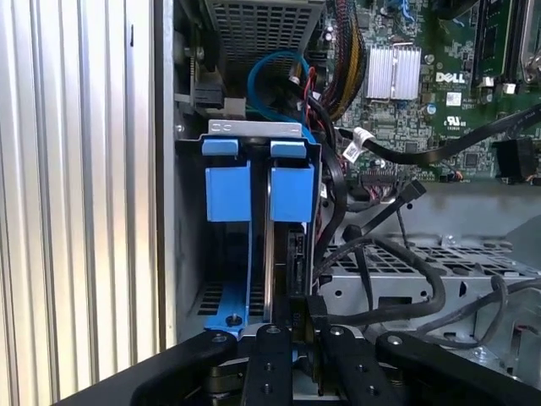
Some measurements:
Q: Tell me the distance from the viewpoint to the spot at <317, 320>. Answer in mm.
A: 133
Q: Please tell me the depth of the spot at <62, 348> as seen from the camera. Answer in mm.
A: 326
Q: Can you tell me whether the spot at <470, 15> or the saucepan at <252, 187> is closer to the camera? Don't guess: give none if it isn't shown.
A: none
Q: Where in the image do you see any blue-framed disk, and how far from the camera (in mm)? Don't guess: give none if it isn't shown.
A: <292, 194>, 161 mm
